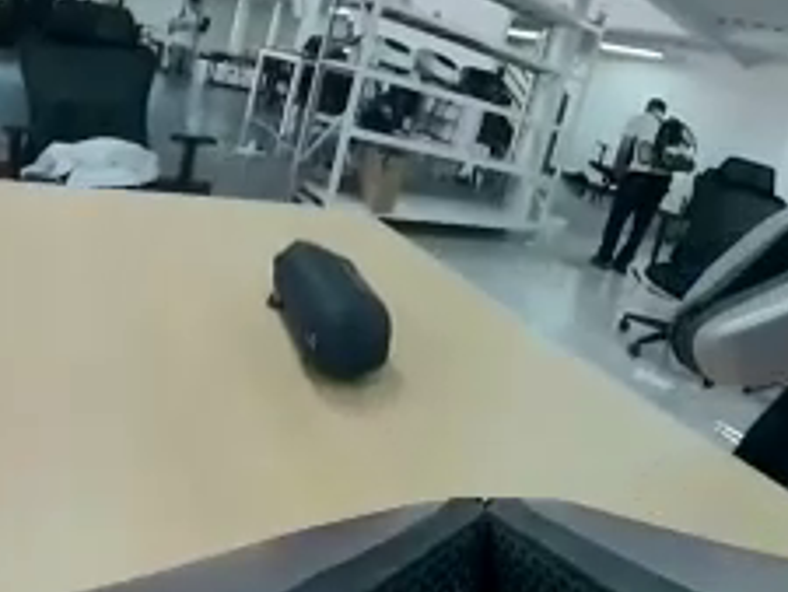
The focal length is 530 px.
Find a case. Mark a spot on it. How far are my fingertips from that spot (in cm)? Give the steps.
Where the fingertips would meet: pixel (510, 487), depth: about 11.0 cm
Case: pixel (327, 313), depth: about 34.2 cm
Ahead = object depth - fingertip depth = 34.2 - 11.0 = 23.2 cm
Right of the fingertips: about -10.5 cm
Down from the fingertips: about -0.7 cm
Straight-line distance = sqrt(ahead^2 + right^2 + down^2) = sqrt(23.2^2 + (-10.5)^2 + (-0.7)^2) = 25.5 cm
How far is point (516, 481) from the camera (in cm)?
31.1
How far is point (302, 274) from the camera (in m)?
0.384
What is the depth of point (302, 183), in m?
3.363
